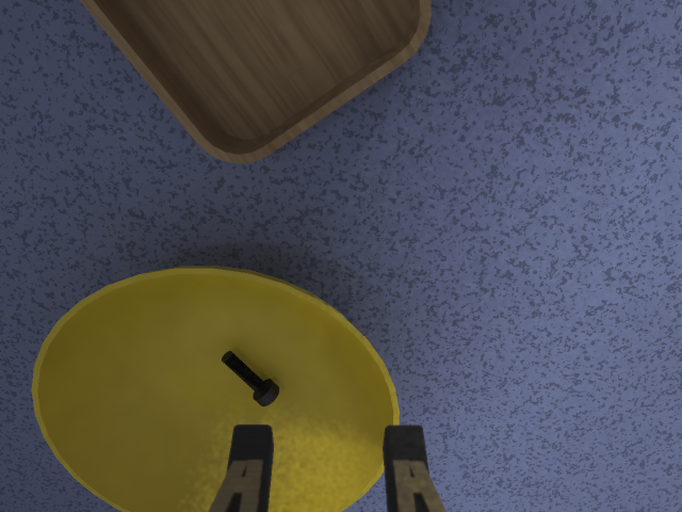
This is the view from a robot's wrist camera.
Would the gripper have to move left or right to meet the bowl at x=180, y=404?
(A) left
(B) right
A
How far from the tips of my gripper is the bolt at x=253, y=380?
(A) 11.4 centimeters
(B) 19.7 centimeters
B
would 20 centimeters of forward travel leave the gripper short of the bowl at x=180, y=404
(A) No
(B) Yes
A
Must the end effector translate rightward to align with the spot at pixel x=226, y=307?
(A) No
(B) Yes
A
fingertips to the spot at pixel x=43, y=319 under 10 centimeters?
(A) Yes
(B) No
B
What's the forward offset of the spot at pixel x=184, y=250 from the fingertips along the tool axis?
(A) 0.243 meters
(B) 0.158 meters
B
